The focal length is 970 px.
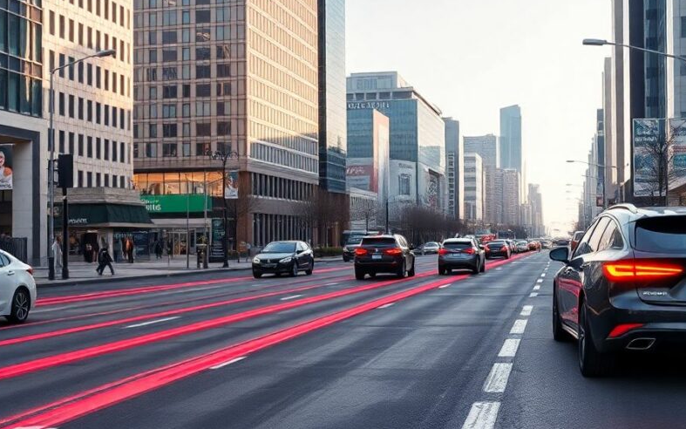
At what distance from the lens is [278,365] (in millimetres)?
10537

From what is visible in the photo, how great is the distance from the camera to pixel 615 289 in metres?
8.50

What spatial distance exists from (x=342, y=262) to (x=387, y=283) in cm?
4032

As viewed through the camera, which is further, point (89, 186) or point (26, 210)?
point (89, 186)

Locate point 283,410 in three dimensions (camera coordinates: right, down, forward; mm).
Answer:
(-474, 1565, 7737)

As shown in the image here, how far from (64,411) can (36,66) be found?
165 ft

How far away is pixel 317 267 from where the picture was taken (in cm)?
5753

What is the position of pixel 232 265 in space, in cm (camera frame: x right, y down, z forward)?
(-719, 332, 6309)

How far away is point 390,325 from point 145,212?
60059 millimetres

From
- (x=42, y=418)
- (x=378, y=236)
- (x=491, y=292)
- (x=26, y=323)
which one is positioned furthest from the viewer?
(x=378, y=236)

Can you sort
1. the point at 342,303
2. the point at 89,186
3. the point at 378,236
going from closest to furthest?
the point at 342,303 < the point at 378,236 < the point at 89,186

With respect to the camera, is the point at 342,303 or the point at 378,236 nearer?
the point at 342,303

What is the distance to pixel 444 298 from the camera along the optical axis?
22856mm

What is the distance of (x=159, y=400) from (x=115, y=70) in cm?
7470

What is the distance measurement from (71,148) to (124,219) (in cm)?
873

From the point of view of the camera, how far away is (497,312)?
18.3 meters

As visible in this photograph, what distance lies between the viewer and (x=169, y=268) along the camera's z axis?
5370cm

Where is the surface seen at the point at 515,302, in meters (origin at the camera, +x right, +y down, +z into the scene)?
(3.83, 1.95, 21.44)

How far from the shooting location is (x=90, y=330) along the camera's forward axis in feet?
50.5

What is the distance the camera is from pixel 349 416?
7.44 m

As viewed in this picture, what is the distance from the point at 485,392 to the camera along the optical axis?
8.53 meters

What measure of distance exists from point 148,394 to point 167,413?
3.43 feet

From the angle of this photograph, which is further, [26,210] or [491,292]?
[26,210]
